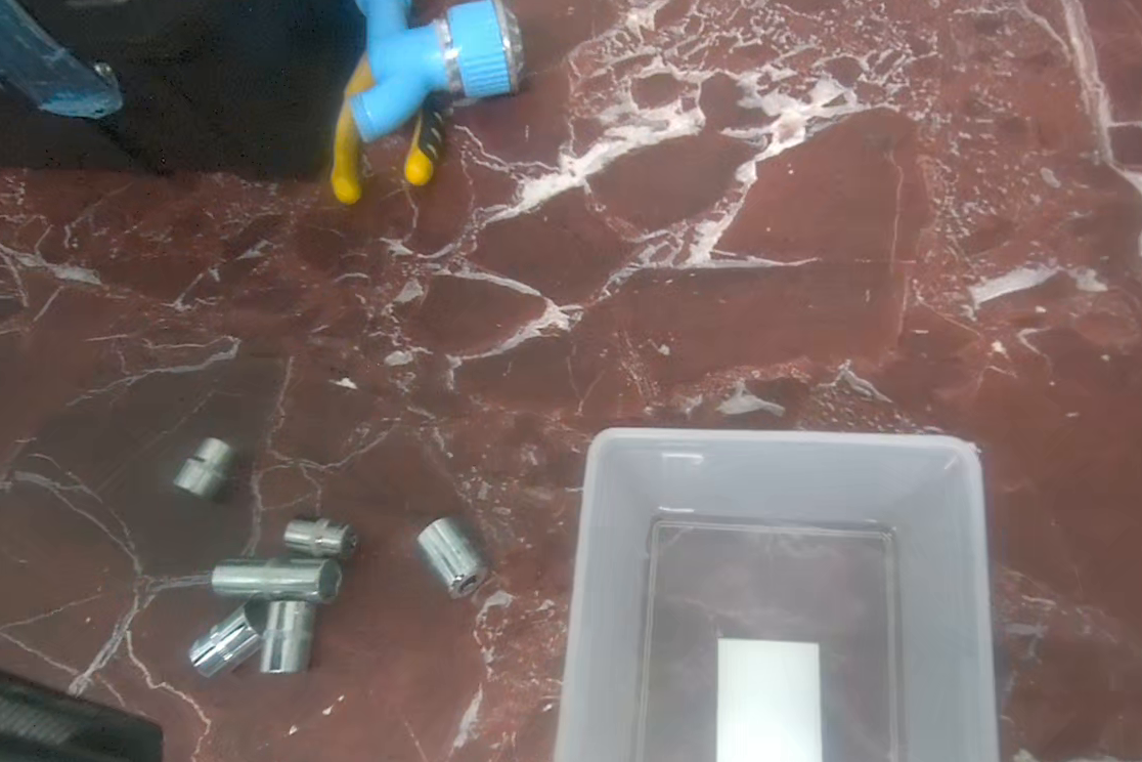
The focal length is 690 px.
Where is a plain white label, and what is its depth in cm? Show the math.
Location: (769, 672)
Edge pixels: (717, 716), (821, 716)
Size in the image = 821 - 717 = 104 px
Actual size ≈ 3.5 cm
Depth = focal length · actual size / size in the image = 690 · 3.5 / 104 = 23.2 cm
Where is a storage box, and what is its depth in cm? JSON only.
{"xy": [783, 574], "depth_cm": 25.6}
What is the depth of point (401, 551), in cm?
28.6
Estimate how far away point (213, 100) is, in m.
0.302
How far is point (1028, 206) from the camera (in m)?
0.285
